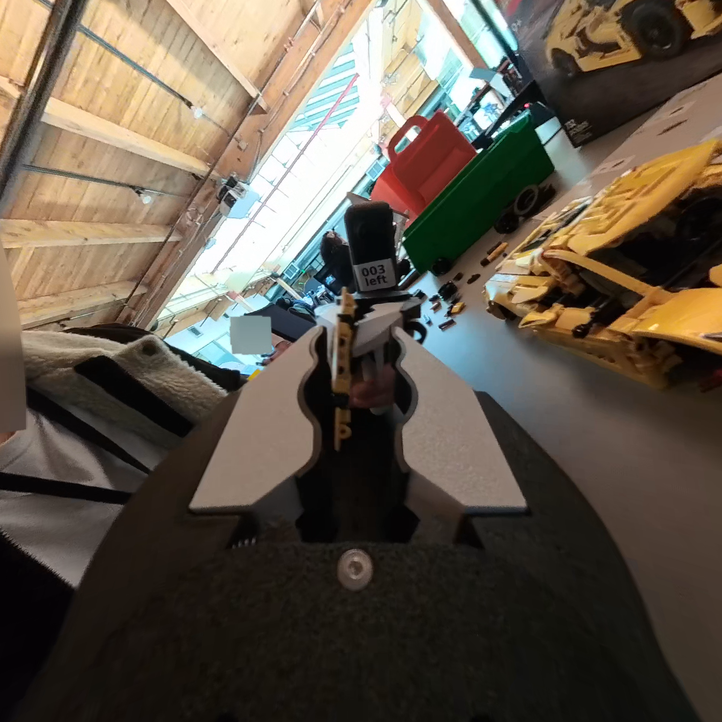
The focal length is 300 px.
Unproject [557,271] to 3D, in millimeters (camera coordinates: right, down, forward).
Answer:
(126, -58, 195)

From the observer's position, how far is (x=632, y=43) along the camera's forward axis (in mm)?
356

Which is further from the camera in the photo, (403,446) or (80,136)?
(80,136)

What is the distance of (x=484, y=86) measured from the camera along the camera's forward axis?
3208 mm

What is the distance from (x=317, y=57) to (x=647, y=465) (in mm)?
5940

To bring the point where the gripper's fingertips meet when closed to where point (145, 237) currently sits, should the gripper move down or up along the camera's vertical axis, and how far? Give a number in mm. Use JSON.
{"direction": "up", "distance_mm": 1712}

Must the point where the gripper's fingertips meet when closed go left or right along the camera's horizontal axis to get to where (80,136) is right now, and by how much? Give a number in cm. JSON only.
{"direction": "left", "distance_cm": 269.3}

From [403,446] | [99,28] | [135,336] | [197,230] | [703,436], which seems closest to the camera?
[403,446]

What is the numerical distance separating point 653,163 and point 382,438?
0.267 metres

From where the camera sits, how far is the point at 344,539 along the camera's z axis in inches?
8.79

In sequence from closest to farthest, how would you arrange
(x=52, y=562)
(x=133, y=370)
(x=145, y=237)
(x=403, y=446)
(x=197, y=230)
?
1. (x=403, y=446)
2. (x=52, y=562)
3. (x=133, y=370)
4. (x=145, y=237)
5. (x=197, y=230)

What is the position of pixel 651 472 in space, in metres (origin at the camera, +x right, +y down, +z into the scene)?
(0.125, 0.048, 0.130)

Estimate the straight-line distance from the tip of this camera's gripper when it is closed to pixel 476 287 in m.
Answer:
0.336

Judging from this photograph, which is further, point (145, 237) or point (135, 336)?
point (145, 237)

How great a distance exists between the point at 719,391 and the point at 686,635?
9.8 cm

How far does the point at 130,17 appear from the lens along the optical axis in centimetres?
252.2

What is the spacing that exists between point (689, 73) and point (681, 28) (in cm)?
4.5

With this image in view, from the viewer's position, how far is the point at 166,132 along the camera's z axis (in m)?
3.606

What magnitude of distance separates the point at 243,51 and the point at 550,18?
491.7 centimetres

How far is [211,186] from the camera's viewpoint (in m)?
4.626

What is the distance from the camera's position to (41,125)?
256.7 cm

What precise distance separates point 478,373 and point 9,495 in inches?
15.68

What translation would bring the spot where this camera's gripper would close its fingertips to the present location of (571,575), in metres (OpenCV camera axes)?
(0.037, 0.052, -0.100)

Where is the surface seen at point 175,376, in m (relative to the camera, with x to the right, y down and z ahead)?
(-0.212, 0.017, 0.345)

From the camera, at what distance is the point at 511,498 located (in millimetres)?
64

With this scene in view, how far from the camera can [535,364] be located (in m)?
0.231
